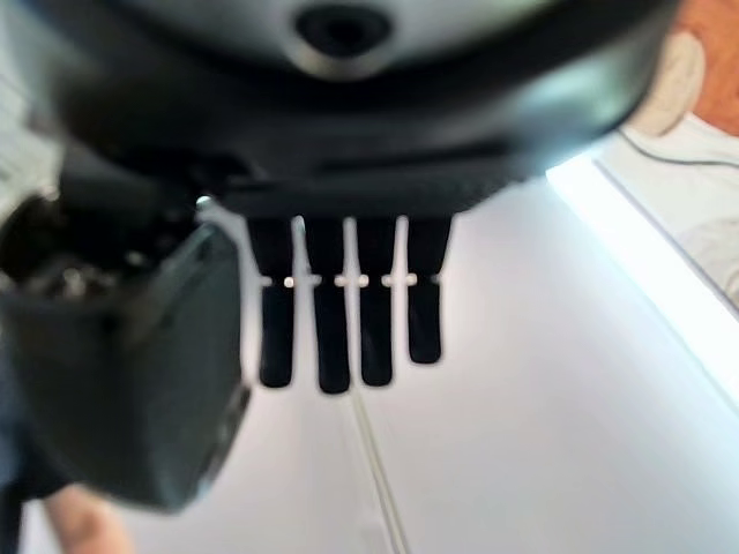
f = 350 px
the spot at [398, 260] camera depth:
4.7 in
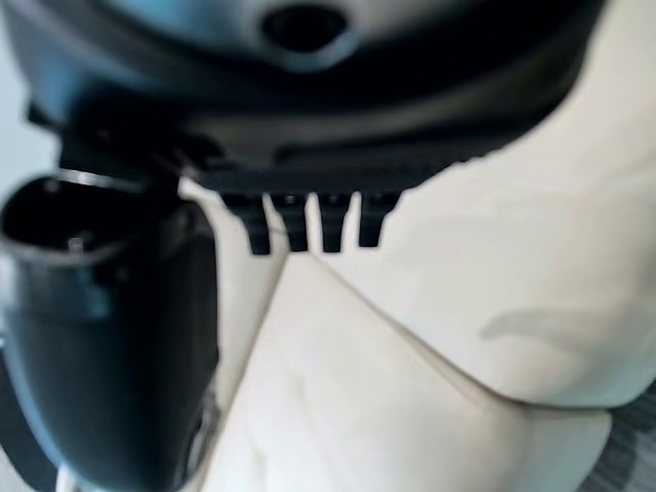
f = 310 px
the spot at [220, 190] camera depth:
3.2 in
